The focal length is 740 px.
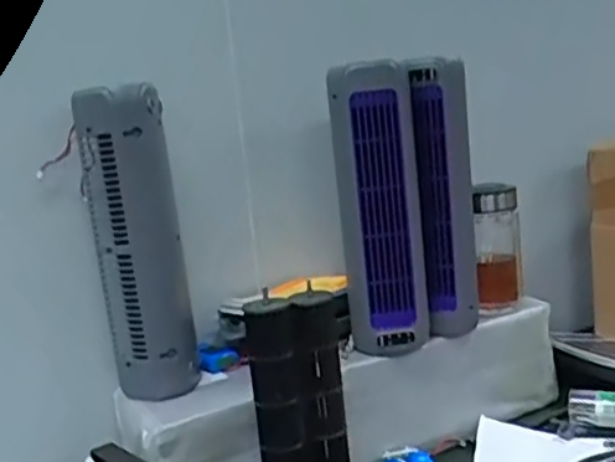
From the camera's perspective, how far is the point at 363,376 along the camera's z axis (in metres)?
0.771

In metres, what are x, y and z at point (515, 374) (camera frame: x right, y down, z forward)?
(0.244, 0.168, 0.864)

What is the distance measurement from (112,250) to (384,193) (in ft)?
0.904

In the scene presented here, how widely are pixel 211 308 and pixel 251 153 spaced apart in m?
0.205

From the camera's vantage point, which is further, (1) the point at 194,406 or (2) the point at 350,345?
(2) the point at 350,345

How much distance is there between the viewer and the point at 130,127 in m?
0.692

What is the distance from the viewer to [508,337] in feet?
2.814

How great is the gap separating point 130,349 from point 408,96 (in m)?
0.376

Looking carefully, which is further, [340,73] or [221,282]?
[221,282]

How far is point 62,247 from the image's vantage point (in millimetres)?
818

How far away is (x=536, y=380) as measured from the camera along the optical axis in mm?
877

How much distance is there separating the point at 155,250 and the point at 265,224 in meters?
0.173

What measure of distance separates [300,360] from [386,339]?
142mm

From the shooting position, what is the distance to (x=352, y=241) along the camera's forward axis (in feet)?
2.523

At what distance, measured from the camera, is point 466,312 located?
81.7cm

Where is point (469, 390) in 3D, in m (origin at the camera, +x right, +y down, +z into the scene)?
(0.185, 0.182, 0.844)

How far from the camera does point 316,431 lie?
26.54 inches

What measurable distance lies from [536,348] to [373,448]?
9.78 inches

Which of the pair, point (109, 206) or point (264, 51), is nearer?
point (109, 206)

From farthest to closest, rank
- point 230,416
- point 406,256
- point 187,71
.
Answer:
point 187,71, point 406,256, point 230,416

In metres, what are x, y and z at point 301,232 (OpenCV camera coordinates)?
(-0.006, 0.002, 0.838)

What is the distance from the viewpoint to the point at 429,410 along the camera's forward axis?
81.9 centimetres

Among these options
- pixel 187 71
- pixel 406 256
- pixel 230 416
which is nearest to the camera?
pixel 230 416
